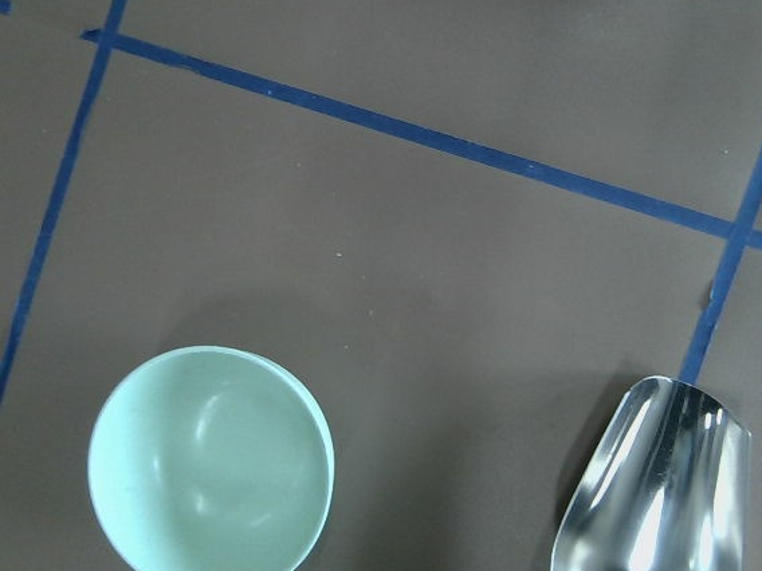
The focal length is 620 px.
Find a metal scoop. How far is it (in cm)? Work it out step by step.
Location: (658, 497)
Edge pixels: (577, 484), (748, 498)
Apparent size = sqrt((748 - 577)^2 + (498 - 484)^2) = 172 px
Physical size: about 9.5 cm
Distance from the camera = focal length * physical size / apparent size = 620 * 9.5 / 172 = 34.2 cm
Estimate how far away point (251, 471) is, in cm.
37.6
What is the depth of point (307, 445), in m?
0.37
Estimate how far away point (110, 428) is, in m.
0.34
